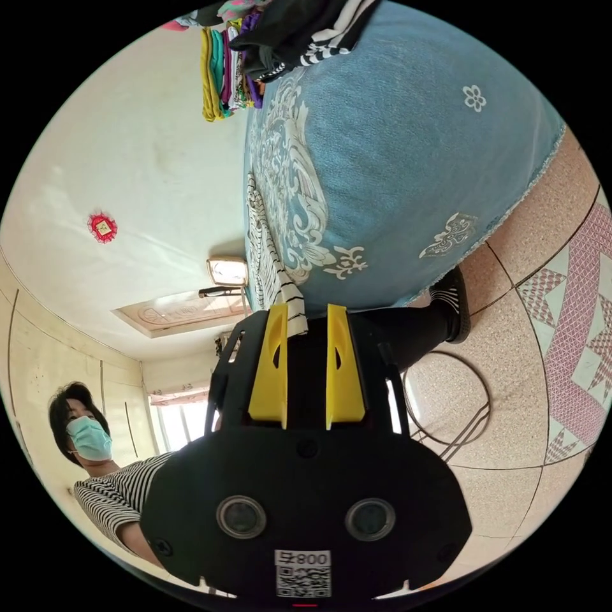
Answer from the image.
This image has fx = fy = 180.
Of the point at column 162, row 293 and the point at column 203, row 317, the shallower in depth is the point at column 162, row 293.
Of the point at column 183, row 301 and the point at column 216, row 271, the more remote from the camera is the point at column 183, row 301.
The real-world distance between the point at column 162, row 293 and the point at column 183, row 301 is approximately 0.4 m.
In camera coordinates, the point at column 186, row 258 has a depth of 1.4 m.
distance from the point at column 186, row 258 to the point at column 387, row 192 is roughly 1.8 m
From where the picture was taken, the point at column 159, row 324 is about 2.5 m away.
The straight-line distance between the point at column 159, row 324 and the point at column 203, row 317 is 0.8 m.
